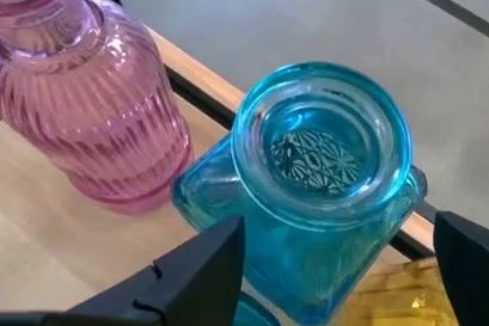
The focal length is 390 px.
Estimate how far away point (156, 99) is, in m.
0.154
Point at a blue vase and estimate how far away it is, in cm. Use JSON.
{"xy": [309, 171], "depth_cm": 10.3}
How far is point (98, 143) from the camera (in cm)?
14.6
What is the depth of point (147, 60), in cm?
14.6
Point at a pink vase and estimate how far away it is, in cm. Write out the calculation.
Pixel: (72, 67)
Edge pixels: (15, 129), (123, 13)
Span in pixels = sqrt((123 - 15)^2 + (129 - 13)^2) = 158 px
True span: about 5.5 cm
Distance from the camera = focal length * true span / span in pixels = 390 * 5.5 / 158 = 13.6 cm
